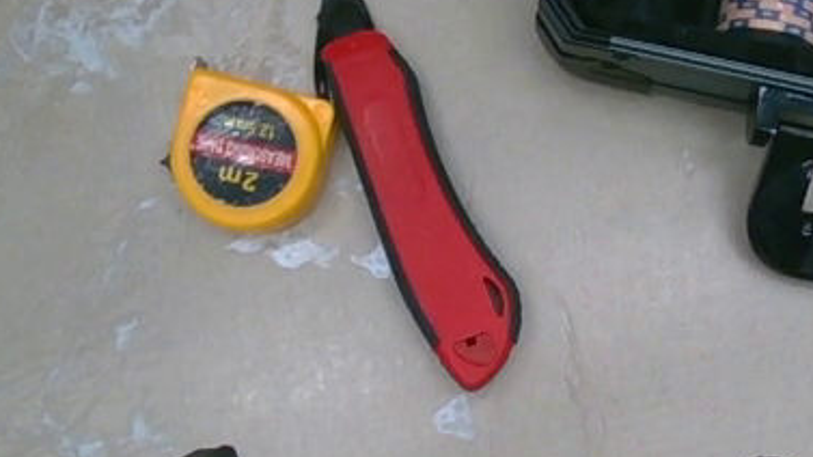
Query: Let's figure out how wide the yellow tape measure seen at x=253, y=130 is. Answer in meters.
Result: 0.058 meters.
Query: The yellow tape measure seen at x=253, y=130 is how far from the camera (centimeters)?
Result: 34.7 centimeters.
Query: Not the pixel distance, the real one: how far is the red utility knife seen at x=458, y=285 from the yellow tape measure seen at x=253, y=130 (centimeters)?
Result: 9.6 centimeters.
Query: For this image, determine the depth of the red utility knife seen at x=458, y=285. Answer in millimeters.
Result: 349 millimeters.
